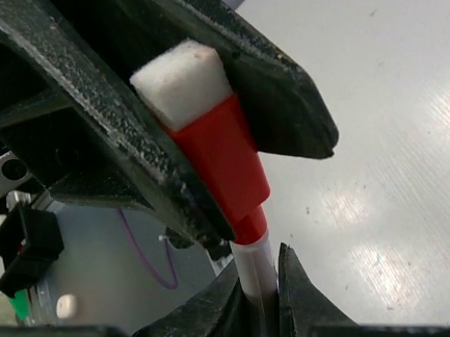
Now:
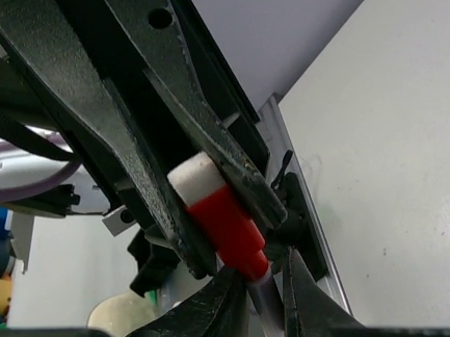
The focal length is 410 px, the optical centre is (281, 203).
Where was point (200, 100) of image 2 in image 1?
moved
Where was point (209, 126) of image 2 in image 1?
moved
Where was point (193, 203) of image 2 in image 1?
moved
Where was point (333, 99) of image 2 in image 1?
hidden
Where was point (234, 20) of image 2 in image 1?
out of view
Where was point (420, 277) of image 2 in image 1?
[344, 229]
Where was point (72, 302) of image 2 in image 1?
out of view
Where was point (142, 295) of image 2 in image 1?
[12, 296]
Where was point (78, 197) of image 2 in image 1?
out of view
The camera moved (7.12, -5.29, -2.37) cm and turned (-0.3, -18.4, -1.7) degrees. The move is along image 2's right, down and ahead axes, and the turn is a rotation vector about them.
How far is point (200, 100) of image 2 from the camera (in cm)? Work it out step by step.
In image 1: it moved, so can't triangulate
Estimated depth ~ 11.1 cm
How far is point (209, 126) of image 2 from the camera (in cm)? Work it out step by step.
In image 1: it moved, so can't triangulate
Estimated depth ~ 10.6 cm
